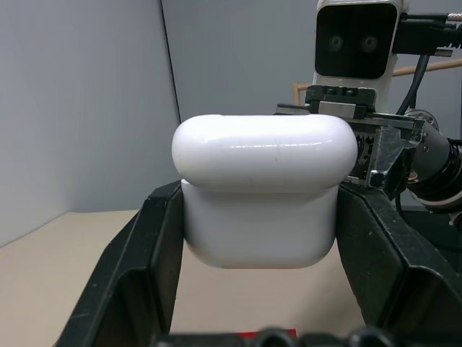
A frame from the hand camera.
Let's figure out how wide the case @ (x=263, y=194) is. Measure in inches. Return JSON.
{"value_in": 1.8}
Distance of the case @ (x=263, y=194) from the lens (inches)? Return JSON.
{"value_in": 3.3}
